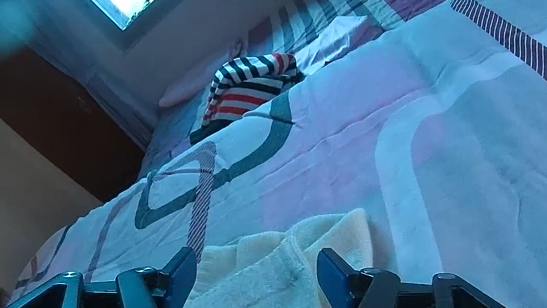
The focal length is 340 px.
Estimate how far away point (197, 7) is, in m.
1.702
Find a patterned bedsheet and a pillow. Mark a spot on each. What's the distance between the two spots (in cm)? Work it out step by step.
Patterned bedsheet: at (472, 127), depth ≈ 18.4 cm
Pillow: at (192, 81), depth ≈ 165.8 cm
Gap in the image plane ≈ 63.8 cm
Depth gap = 165.8 - 18.4 = 147.4 cm
Distance = √(gap in the image plane² + depth gap²) = √(63.8² + 147.4²) = 160.6 cm
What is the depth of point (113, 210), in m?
0.518
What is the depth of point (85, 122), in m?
2.152
